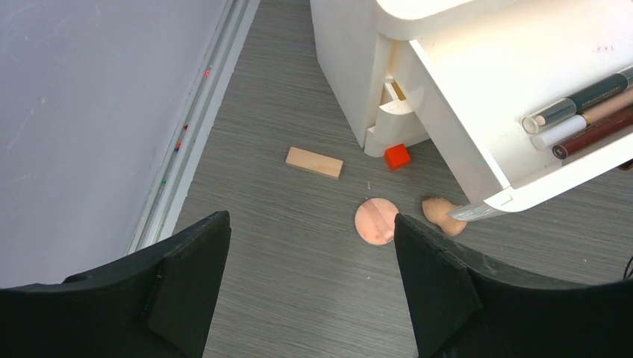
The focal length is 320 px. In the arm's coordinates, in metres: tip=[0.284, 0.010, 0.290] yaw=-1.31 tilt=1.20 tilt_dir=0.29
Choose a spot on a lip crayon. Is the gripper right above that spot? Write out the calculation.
Lip crayon: at (570, 106)
Spot straight below the gripper: (327, 263)
Error right in the picture ≈ 0.203 m
Error up in the picture ≈ 0.109 m
Picture right, in the arm's axes = (cos(yaw), sin(yaw)) = (cos(-1.31), sin(-1.31)) = (0.258, -0.966)
Picture up, in the arm's axes = (-sin(yaw), cos(yaw)) = (0.966, 0.258)
Move = error right × picture right + error up × picture up = 0.203 × (0.258, -0.966) + 0.109 × (0.966, 0.258) = (0.158, -0.168) m
Goal = tip + move = (0.284, 0.010) + (0.158, -0.168) = (0.442, -0.158) m
Distance to move = √(0.158² + (-0.168)²) = 0.231 m
Lined up (within 0.02 m)? 0.231 ≥ 0.02, so no
